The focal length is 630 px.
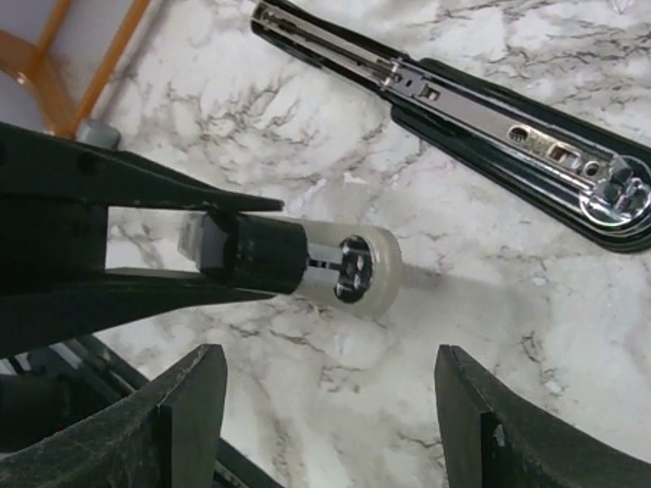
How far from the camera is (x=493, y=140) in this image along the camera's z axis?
265 millimetres

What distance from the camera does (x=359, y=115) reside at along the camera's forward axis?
36.3 cm

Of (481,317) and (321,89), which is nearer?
(481,317)

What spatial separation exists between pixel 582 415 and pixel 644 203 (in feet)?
0.280

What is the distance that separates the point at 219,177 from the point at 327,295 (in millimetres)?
228

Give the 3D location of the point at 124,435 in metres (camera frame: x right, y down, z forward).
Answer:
(-0.029, 0.028, 0.090)

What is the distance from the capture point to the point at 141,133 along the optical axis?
0.545 m

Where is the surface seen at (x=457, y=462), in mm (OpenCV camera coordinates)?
(25, 41, 114)

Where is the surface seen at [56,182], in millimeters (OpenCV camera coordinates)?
(-87, -20, 207)

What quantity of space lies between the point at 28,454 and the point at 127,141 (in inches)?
19.97

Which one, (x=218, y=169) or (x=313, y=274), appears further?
(x=218, y=169)

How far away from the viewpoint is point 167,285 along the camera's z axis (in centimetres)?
23.3

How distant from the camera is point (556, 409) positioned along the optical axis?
9.72 inches

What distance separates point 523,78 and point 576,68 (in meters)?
0.026

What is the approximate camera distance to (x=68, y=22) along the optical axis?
0.688 m

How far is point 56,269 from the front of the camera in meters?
0.233

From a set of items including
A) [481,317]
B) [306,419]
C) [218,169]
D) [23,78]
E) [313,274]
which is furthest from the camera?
[23,78]

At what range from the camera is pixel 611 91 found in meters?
0.259

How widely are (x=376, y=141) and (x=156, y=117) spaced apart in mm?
253

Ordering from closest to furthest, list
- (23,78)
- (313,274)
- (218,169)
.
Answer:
1. (313,274)
2. (218,169)
3. (23,78)

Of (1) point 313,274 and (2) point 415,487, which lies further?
(2) point 415,487

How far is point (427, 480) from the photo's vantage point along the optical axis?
28.1 cm

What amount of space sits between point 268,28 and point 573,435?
13.93 inches
